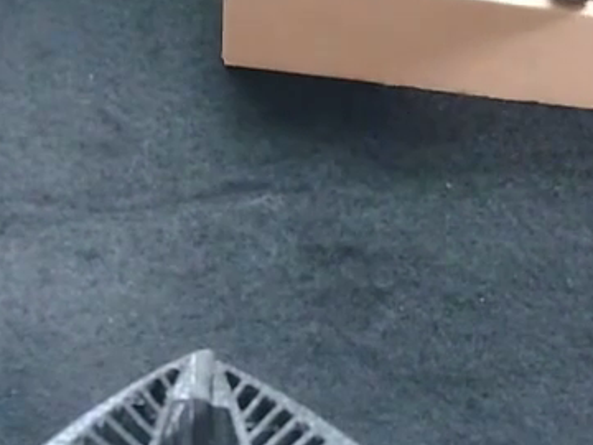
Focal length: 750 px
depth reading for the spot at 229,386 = 12 cm.
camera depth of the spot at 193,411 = 12 cm.
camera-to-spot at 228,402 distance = 11 cm.
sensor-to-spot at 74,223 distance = 19 cm.
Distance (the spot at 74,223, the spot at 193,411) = 9 cm.
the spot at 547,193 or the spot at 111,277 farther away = The spot at 547,193.
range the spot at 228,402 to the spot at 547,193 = 14 cm.
